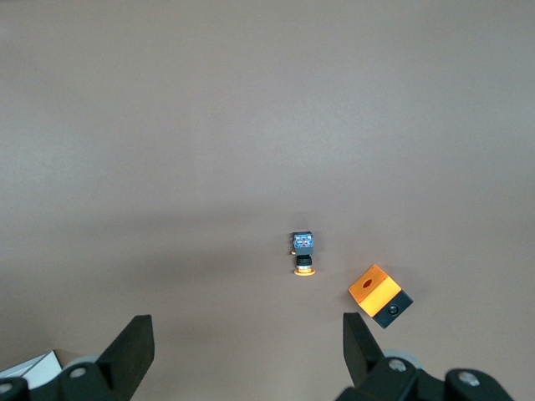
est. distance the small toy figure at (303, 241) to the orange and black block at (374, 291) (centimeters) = 14.7
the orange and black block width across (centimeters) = 9.2
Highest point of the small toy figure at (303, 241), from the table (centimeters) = 3.0
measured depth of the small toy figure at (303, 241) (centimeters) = 57.8
